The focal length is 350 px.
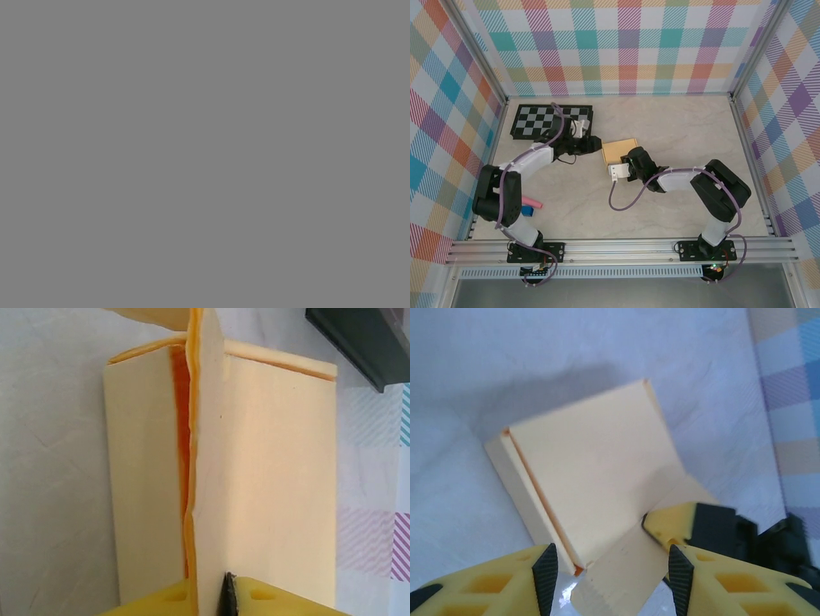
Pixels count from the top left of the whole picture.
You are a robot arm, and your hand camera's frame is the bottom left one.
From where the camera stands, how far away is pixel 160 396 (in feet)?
0.316

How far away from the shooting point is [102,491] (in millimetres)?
124

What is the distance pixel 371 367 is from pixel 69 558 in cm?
29.4

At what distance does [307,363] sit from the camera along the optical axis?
136 millimetres

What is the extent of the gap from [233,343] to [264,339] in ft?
0.352

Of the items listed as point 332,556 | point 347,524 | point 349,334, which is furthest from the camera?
point 347,524

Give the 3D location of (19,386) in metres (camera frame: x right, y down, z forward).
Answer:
(-0.054, -0.022, 0.103)

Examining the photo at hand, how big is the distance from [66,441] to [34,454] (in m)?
0.011

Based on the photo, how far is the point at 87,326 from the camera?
11.8 cm

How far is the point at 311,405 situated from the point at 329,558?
73 mm

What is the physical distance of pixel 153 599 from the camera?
0.076m

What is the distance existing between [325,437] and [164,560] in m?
0.089

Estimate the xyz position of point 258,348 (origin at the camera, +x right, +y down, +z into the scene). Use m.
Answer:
(0.017, -0.035, 0.108)

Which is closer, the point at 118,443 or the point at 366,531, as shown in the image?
the point at 118,443

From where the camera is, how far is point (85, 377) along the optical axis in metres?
0.118

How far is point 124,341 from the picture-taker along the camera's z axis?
129 mm

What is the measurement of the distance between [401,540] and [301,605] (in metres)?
0.449

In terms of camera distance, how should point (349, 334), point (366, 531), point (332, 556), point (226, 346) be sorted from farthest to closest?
point (366, 531) → point (349, 334) → point (332, 556) → point (226, 346)

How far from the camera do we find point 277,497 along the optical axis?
4.74 inches

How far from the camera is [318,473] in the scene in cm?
14.7

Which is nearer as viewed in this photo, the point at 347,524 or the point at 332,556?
the point at 332,556

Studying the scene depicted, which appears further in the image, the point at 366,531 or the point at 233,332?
the point at 366,531

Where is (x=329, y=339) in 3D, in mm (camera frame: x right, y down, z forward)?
(92, -91, 258)
